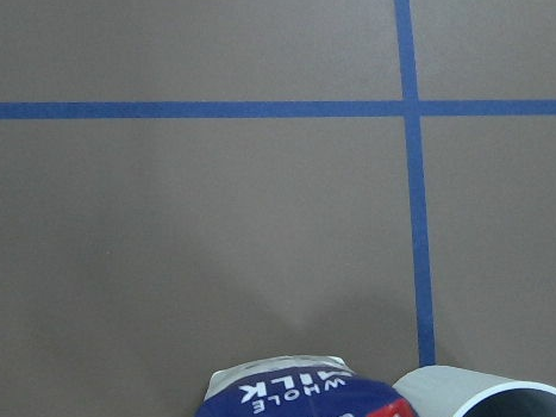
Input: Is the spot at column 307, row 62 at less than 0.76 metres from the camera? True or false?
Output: True
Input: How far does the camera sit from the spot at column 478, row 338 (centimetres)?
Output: That's 32.8 centimetres.
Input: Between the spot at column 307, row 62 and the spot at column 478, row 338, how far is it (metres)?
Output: Looks like 0.196 metres.
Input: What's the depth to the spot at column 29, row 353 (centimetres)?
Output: 30.3 centimetres.
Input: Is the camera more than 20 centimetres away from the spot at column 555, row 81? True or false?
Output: True
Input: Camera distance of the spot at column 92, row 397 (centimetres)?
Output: 30.2 centimetres from the camera.
